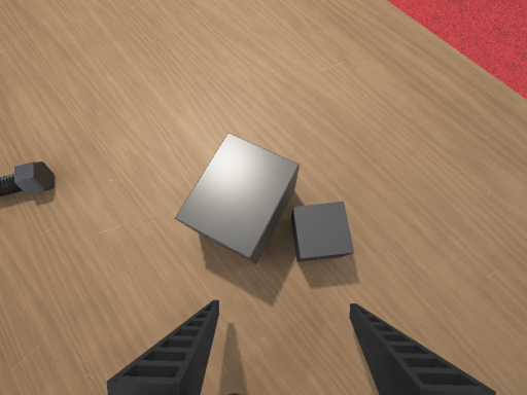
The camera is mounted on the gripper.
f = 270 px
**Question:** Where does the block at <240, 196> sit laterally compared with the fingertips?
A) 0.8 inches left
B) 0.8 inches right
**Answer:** A) 0.8 inches left

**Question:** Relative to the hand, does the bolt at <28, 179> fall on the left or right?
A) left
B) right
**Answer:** A) left

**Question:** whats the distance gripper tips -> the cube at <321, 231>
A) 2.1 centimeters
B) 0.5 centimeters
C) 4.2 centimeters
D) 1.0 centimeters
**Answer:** C) 4.2 centimeters

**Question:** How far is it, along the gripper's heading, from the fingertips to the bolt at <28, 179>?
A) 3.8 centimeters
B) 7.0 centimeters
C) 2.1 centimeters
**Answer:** A) 3.8 centimeters

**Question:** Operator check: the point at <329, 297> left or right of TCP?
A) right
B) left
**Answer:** A) right

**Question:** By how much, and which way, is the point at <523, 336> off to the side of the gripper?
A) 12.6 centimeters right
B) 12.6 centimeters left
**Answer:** A) 12.6 centimeters right

